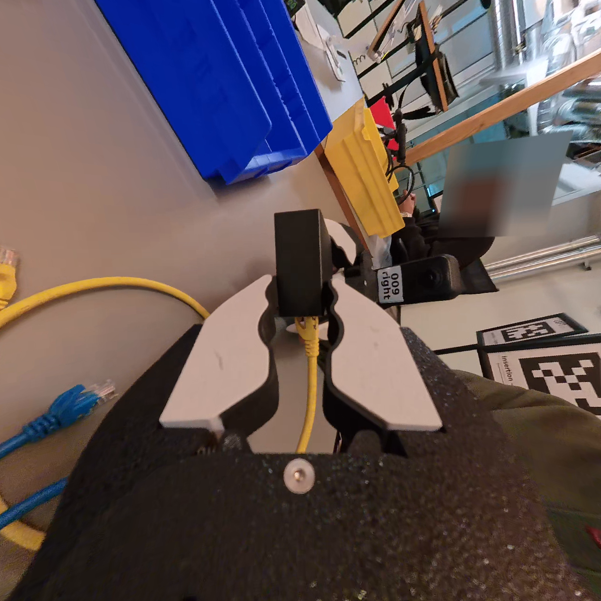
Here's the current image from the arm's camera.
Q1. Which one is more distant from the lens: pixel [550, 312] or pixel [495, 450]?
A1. Pixel [550, 312] is farther.

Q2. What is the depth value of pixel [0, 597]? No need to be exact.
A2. Depth: 0.11 meters.

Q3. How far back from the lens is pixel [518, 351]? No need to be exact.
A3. That's 0.72 meters.

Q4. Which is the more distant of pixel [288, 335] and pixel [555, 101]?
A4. Pixel [555, 101], by depth.

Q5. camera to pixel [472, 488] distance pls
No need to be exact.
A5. Its depth is about 0.05 meters.

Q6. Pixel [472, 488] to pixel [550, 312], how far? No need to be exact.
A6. I'd say 3.97 meters.

